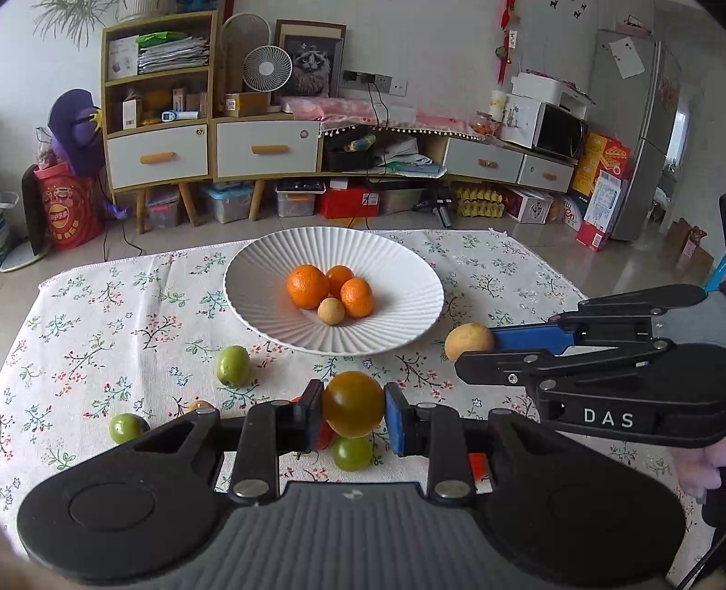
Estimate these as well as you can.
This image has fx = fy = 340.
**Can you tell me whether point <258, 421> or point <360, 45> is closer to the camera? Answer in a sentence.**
That's point <258, 421>.

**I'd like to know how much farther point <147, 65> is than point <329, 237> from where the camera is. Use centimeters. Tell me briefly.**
About 32.6 cm.

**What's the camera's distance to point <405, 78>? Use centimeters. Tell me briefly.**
Roughly 131.9 cm.

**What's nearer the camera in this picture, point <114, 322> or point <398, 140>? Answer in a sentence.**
Point <114, 322> is closer.

